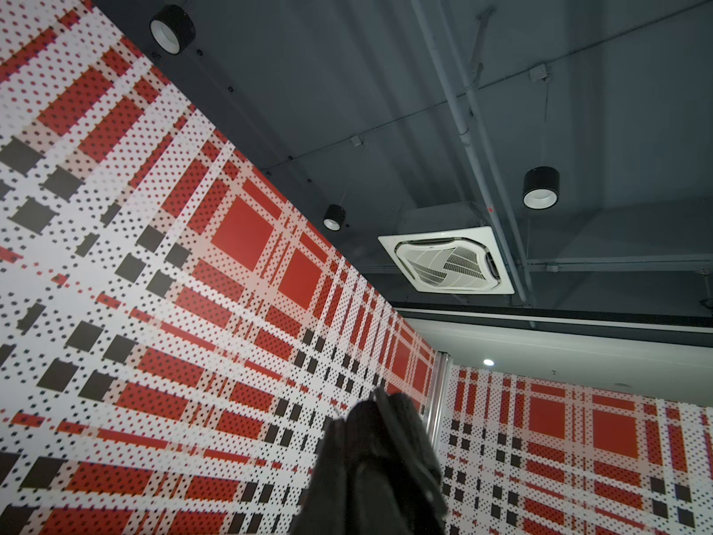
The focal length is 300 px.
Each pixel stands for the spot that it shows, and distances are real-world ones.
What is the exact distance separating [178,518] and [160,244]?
28.3 centimetres

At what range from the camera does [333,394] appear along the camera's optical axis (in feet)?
1.719

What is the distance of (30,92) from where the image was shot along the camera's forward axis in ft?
0.779

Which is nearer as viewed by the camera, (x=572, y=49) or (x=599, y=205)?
(x=572, y=49)

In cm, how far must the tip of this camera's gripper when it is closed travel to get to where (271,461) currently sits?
40.4

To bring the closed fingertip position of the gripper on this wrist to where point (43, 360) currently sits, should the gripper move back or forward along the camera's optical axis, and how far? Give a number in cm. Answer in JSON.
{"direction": "forward", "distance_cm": 14.6}

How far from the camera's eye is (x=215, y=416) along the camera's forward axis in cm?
35.7

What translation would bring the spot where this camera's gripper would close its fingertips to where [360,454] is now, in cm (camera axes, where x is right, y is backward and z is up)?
(0.4, 1.9, 0.5)

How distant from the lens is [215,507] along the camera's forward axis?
358 millimetres

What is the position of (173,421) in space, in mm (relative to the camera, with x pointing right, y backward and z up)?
(-201, -321, -157)

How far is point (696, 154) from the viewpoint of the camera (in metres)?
2.159

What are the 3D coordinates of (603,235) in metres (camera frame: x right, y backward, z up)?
(2.103, -2.652, 0.260)

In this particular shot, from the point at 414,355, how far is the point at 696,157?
9.071 ft

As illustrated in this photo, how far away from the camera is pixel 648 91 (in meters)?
1.940

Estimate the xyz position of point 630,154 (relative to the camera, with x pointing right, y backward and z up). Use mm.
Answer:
(2014, -2287, 785)

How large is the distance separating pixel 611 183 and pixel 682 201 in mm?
519

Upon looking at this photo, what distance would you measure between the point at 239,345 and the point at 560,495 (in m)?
0.696

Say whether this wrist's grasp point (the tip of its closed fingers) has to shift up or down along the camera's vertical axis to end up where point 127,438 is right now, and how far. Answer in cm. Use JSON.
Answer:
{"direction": "down", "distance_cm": 10.8}

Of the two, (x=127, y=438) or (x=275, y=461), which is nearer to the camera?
(x=127, y=438)

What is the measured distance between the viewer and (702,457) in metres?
0.557

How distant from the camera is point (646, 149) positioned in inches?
87.83

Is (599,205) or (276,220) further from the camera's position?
(599,205)

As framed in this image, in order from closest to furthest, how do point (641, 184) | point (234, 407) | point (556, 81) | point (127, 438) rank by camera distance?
point (127, 438) → point (234, 407) → point (556, 81) → point (641, 184)

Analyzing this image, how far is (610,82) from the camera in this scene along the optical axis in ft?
6.446

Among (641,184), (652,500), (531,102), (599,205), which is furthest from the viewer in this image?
(599,205)

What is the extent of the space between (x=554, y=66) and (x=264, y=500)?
259.4cm

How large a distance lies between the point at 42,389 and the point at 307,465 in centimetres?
35.7
